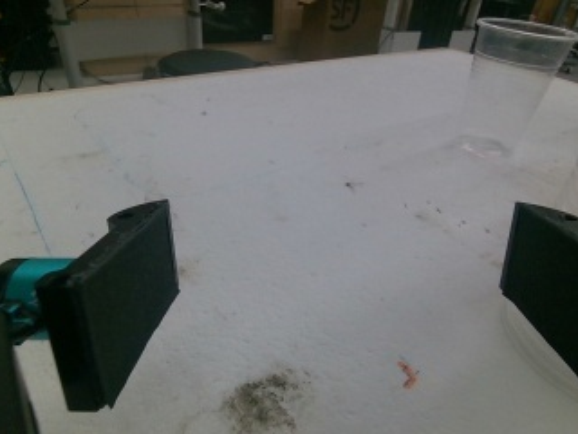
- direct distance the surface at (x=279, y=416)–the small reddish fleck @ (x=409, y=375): 5.1 centimetres
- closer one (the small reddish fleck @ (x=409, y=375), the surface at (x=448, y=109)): the small reddish fleck @ (x=409, y=375)
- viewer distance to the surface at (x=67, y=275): 6.5 centimetres
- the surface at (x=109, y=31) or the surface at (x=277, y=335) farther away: the surface at (x=109, y=31)
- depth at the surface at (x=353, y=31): 243.3 centimetres
